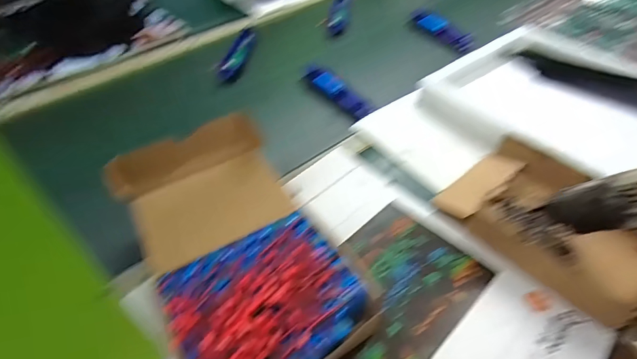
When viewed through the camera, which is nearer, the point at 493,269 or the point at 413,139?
the point at 493,269

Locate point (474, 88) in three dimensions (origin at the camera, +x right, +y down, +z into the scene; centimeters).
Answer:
(26.0, -15.2, 64.2)

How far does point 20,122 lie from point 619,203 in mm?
628

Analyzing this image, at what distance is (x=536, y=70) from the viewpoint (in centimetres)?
63.4

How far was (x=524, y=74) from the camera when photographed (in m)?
0.63

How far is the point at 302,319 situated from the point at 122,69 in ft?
1.87

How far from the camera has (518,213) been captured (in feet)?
1.55

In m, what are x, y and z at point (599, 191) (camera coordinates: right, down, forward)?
(0.254, 0.011, 0.348)

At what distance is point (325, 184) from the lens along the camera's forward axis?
1.647ft

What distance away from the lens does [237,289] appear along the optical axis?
336 mm

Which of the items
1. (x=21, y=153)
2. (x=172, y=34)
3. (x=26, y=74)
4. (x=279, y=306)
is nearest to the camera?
(x=279, y=306)

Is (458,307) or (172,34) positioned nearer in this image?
(458,307)

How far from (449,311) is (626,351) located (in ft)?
1.74

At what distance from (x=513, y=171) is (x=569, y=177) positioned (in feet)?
0.21

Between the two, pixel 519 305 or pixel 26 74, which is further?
pixel 26 74

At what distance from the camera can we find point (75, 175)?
1.669ft

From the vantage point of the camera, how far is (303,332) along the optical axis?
31.0 cm

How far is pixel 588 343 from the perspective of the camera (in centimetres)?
35.4

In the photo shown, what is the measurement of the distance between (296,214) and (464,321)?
0.20 m

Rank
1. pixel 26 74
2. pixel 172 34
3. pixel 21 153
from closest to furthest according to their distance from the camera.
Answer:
1. pixel 21 153
2. pixel 26 74
3. pixel 172 34

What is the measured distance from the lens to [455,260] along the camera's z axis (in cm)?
42.6

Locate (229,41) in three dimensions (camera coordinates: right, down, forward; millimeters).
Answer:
(-171, -264, 739)

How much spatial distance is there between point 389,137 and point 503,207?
0.18 metres
